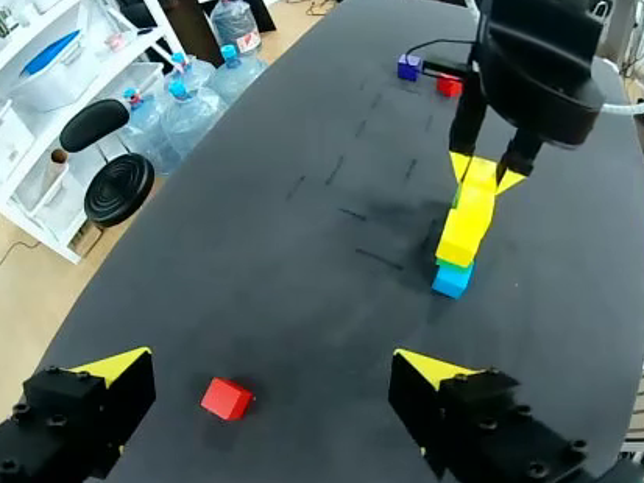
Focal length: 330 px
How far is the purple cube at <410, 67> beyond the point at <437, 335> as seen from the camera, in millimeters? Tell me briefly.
My estimate is 148 mm.
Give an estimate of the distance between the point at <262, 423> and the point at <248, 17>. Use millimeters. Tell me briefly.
Looks like 2092 mm.
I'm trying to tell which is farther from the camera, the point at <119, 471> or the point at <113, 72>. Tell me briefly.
The point at <113, 72> is farther.
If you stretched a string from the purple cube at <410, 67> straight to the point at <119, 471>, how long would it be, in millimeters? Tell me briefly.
About 652 mm apart.
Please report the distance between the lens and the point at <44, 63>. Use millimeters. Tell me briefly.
It's roughly 816 mm from the lens.
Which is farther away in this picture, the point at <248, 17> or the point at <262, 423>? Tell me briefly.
The point at <248, 17>, by depth.
